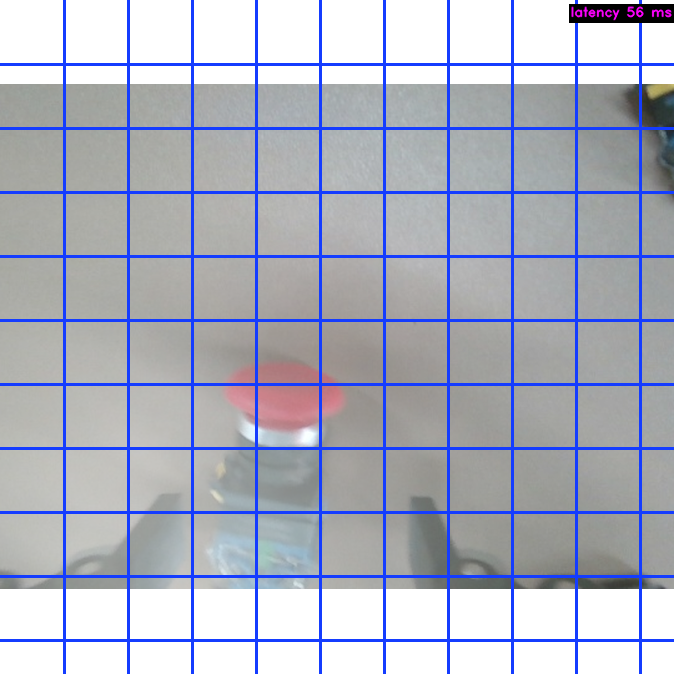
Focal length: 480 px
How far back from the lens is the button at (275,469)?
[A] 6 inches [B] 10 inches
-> [A]
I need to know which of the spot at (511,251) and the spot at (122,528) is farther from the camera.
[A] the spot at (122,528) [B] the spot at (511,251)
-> [A]
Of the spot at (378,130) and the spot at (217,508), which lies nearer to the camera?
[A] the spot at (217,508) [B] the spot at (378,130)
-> [B]
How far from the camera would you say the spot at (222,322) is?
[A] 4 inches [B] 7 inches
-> [B]
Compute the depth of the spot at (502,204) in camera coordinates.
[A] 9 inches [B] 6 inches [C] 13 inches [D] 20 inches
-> [B]
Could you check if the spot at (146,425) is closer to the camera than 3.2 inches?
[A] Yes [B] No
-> [B]
